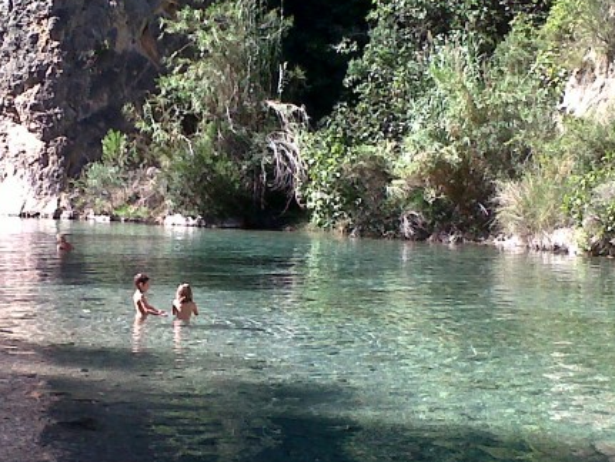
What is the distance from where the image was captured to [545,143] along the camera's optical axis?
2524 cm

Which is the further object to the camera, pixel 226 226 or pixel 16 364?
pixel 226 226

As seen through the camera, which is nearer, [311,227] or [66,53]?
[311,227]

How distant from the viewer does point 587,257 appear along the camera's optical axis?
22.8m

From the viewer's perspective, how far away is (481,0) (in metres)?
31.6

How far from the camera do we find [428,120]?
27.8 metres

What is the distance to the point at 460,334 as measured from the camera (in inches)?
476

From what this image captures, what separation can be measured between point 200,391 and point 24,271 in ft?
31.2

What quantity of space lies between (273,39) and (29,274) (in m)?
18.4

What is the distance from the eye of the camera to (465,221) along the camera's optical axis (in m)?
27.4

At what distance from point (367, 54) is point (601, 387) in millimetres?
24958

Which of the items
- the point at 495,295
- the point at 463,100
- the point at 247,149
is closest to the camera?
the point at 495,295

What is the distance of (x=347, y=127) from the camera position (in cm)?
3224

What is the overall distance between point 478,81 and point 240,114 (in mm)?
8522

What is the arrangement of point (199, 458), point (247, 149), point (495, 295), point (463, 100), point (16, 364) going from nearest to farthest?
point (199, 458) → point (16, 364) → point (495, 295) → point (463, 100) → point (247, 149)

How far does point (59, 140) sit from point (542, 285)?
23.3 metres

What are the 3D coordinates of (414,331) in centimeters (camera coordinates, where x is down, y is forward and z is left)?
(119, 1223, -126)

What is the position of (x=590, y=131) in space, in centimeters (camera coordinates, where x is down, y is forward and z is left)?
(-219, 2316, -621)

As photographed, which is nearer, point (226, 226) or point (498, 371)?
point (498, 371)

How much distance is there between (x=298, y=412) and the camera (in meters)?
8.21

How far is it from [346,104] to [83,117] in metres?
9.70

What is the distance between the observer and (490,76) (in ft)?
92.5

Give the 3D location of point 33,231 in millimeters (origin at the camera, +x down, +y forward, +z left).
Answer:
(18, 27821, 7533)
